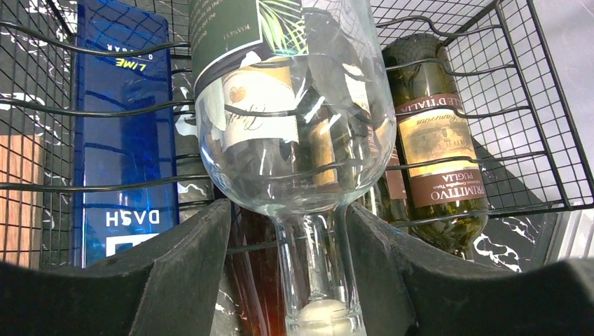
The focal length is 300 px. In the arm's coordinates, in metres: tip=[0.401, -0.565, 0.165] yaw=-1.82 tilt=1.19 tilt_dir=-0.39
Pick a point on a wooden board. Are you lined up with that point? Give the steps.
Wooden board: at (21, 157)
Going straight down, the gripper lands at: (286, 206)
Gap right in the picture ≈ -0.169 m
Gap up in the picture ≈ 0.048 m
Picture right, in the arm's axes = (cos(yaw), sin(yaw)) = (cos(-1.82), sin(-1.82)) = (-0.247, -0.969)
Picture up, in the arm's axes = (-sin(yaw), cos(yaw)) = (0.969, -0.247)
Move = gap right · picture right + gap up · picture up = -0.169 · (-0.247, -0.969) + 0.048 · (0.969, -0.247) = (0.088, 0.152) m
New position = tip + move = (0.401, -0.565) + (0.088, 0.152) = (0.489, -0.413) m
Distance to move = √(0.088² + 0.152²) = 0.176 m
Lined up (within 0.02 m)? 0.176 ≥ 0.02, so no
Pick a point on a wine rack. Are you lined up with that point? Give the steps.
Wine rack: at (531, 154)
Going straight down, the gripper lands at: (286, 206)
Gap right in the picture ≈ 0.217 m
Gap up in the picture ≈ 0.058 m
Picture right, in the arm's axes = (cos(yaw), sin(yaw)) = (cos(-1.82), sin(-1.82)) = (-0.247, -0.969)
Picture up, in the arm's axes = (-sin(yaw), cos(yaw)) = (0.969, -0.247)
Move = gap right · picture right + gap up · picture up = 0.217 · (-0.247, -0.969) + 0.058 · (0.969, -0.247) = (0.003, -0.225) m
New position = tip + move = (0.401, -0.565) + (0.003, -0.225) = (0.404, -0.790) m
Distance to move = √(0.003² + (-0.225)²) = 0.225 m
Lined up (within 0.02 m)? 0.225 ≥ 0.02, so no
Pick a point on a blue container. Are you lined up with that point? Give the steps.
Blue container: at (125, 145)
Going straight down, the gripper lands at: (286, 206)
Gap right in the picture ≈ -0.088 m
Gap up in the picture ≈ 0.046 m
Picture right, in the arm's axes = (cos(yaw), sin(yaw)) = (cos(-1.82), sin(-1.82)) = (-0.247, -0.969)
Picture up, in the arm's axes = (-sin(yaw), cos(yaw)) = (0.969, -0.247)
Move = gap right · picture right + gap up · picture up = -0.088 · (-0.247, -0.969) + 0.046 · (0.969, -0.247) = (0.066, 0.074) m
New position = tip + move = (0.401, -0.565) + (0.066, 0.074) = (0.467, -0.491) m
Distance to move = √(0.066² + 0.074²) = 0.099 m
Lined up (within 0.02 m)? 0.099 ≥ 0.02, so no
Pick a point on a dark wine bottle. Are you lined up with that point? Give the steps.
Dark wine bottle: at (444, 185)
Going straight down, the gripper lands at: (286, 206)
Gap right in the picture ≈ 0.167 m
Gap up in the picture ≈ 0.040 m
Picture right, in the arm's axes = (cos(yaw), sin(yaw)) = (cos(-1.82), sin(-1.82)) = (-0.247, -0.969)
Picture up, in the arm's axes = (-sin(yaw), cos(yaw)) = (0.969, -0.247)
Move = gap right · picture right + gap up · picture up = 0.167 · (-0.247, -0.969) + 0.040 · (0.969, -0.247) = (-0.002, -0.172) m
New position = tip + move = (0.401, -0.565) + (-0.002, -0.172) = (0.399, -0.737) m
Distance to move = √((-0.002)² + (-0.172)²) = 0.172 m
Lined up (within 0.02 m)? 0.172 ≥ 0.02, so no
